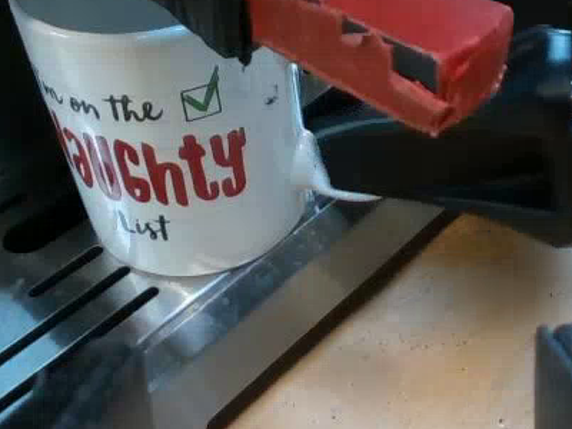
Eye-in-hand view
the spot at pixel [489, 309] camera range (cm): 34.4
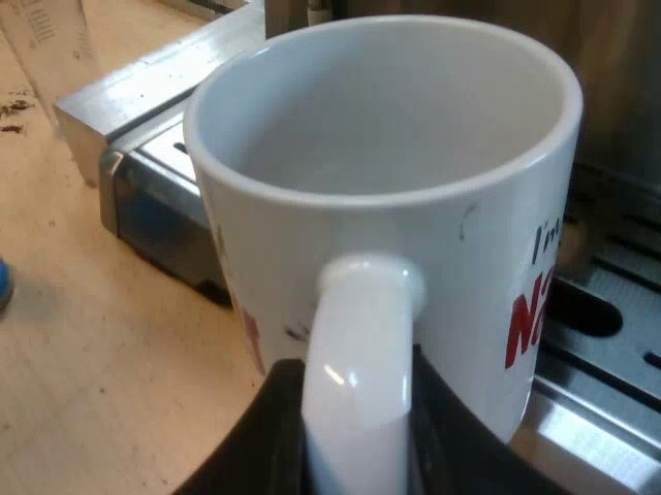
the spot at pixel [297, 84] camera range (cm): 16.3
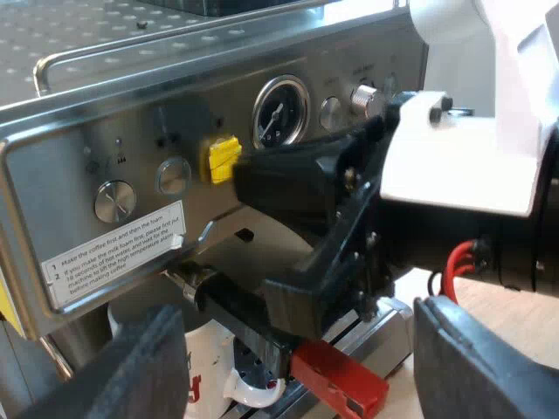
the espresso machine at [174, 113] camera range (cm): 23.5
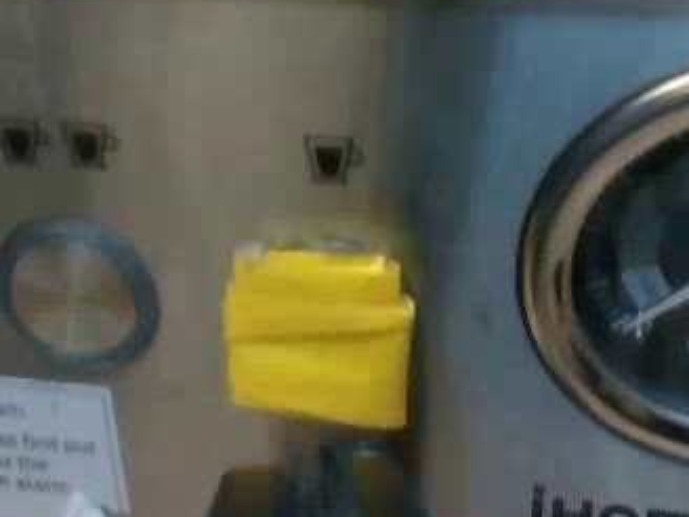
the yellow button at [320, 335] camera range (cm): 13.8
